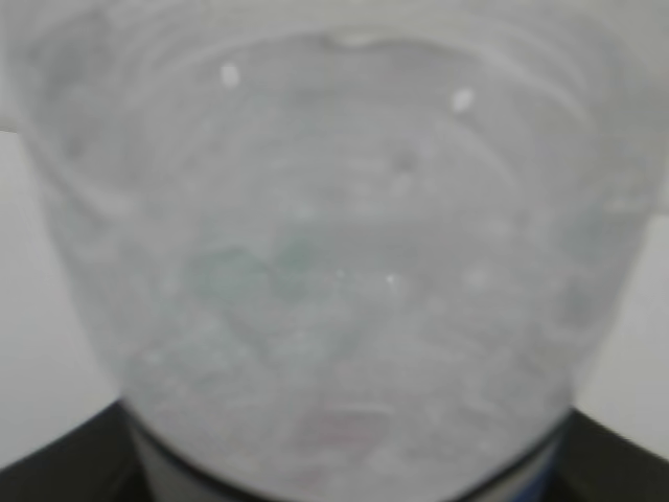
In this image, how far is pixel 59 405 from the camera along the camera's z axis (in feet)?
0.85

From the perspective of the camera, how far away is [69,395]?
0.860 ft

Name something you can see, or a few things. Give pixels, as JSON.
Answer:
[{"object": "water bottle", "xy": [335, 263]}]

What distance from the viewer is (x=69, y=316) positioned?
0.31 meters
